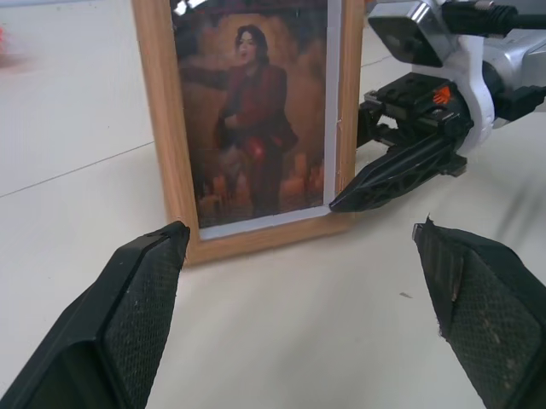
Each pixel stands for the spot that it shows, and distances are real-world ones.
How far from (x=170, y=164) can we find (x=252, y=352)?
4.02 inches

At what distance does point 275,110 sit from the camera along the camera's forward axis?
183 millimetres

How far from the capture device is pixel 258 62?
0.559ft

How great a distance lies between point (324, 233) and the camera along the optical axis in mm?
216

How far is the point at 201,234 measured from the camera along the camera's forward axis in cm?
19.2

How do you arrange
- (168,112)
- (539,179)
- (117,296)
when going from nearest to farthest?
(117,296) → (168,112) → (539,179)

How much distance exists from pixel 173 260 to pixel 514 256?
0.271 ft

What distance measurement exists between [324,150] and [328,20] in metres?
0.070

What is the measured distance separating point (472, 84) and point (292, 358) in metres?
0.185

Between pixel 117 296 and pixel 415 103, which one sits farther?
pixel 415 103

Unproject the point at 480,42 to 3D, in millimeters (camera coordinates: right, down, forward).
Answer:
(119, -94, 190)

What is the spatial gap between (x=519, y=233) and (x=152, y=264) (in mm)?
272

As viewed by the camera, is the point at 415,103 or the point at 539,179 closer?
the point at 415,103

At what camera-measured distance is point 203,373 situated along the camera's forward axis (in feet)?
0.488

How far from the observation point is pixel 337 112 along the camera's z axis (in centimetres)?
19.4

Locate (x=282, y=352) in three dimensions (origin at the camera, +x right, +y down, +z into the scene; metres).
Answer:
(0.005, 0.071, 0.162)

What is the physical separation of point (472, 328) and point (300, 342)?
0.352 ft

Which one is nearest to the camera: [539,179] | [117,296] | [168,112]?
[117,296]

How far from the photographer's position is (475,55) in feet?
0.629

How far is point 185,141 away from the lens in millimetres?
171

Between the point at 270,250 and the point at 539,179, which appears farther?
the point at 539,179

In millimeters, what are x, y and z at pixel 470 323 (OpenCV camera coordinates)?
(44, 26, 74)

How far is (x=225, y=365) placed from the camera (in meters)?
0.153
